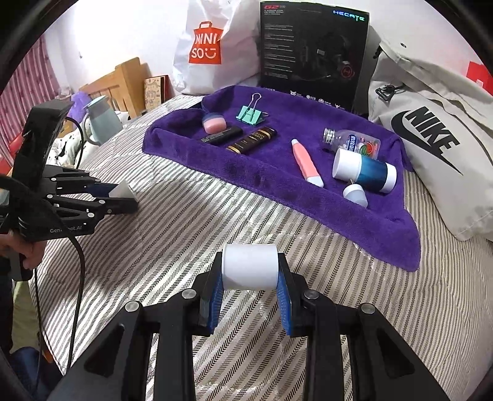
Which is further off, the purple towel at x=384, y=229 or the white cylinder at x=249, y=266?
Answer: purple towel
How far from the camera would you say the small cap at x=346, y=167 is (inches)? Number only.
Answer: 7.1
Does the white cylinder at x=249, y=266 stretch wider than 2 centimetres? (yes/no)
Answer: Yes
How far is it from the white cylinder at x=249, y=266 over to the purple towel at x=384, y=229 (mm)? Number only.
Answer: 118
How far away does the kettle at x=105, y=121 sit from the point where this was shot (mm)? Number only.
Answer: 471
